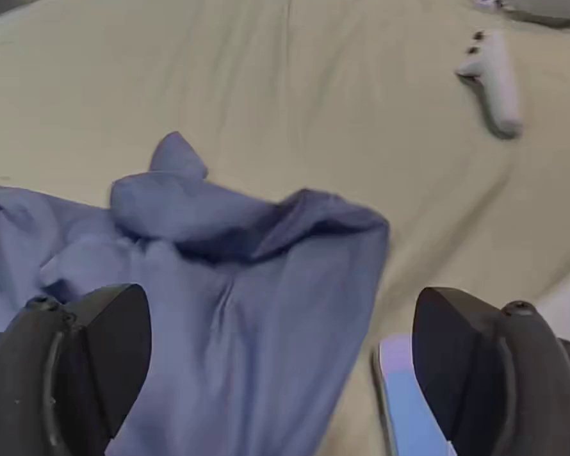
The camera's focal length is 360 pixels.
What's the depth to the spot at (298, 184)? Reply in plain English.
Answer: Close to 0.295m.
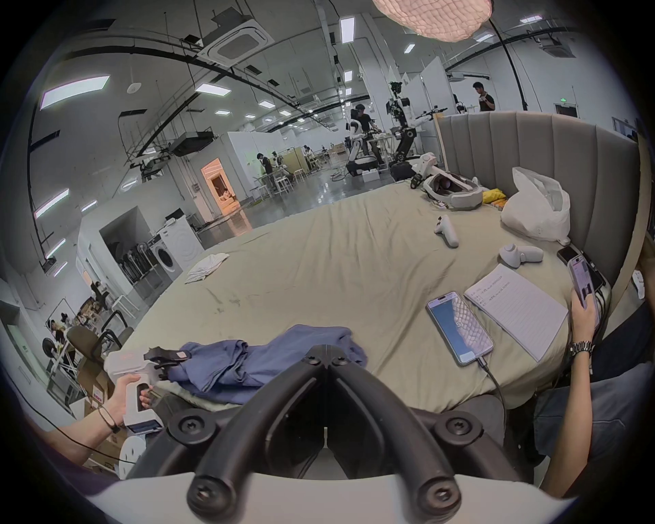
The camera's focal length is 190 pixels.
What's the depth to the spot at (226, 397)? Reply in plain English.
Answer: Close to 0.289m.
